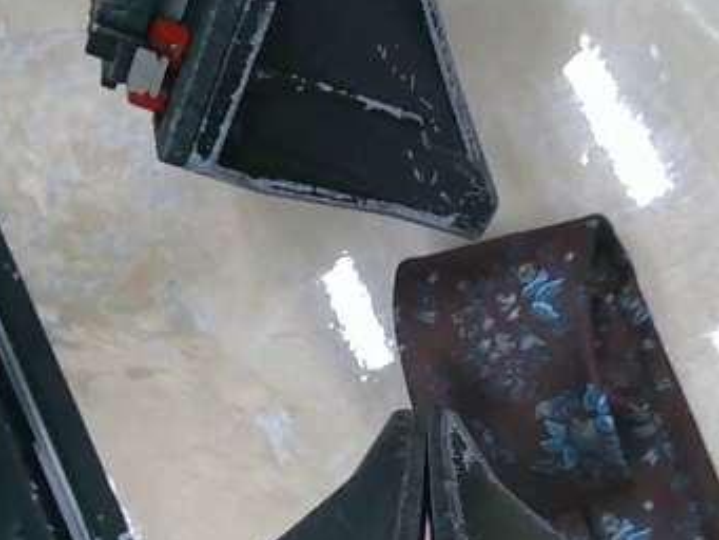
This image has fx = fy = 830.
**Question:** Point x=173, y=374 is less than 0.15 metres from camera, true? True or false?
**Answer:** False

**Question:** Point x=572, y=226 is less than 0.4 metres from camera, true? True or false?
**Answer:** True

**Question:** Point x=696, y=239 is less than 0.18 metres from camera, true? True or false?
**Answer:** False

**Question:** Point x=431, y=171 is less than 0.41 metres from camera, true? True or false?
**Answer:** True

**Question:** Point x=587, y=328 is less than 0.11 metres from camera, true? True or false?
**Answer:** False

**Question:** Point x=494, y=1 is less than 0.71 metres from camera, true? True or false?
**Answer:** True

